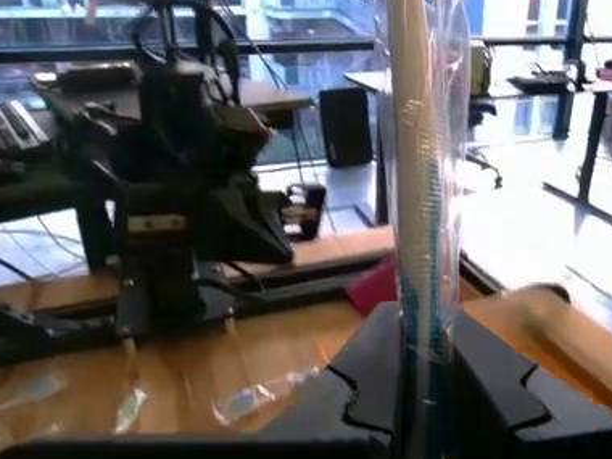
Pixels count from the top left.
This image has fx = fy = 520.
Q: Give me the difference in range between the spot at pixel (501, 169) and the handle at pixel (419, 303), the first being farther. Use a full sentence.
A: The spot at pixel (501, 169) is farther from the camera than the handle at pixel (419, 303) by 3.51 metres.
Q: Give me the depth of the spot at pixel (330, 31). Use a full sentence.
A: The picture puts the spot at pixel (330, 31) at a depth of 3.44 metres.
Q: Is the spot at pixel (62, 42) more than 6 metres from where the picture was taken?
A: No
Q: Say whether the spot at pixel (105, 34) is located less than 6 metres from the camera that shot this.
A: Yes
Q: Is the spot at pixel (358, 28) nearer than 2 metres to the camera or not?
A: No
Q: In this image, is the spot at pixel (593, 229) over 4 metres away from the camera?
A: No
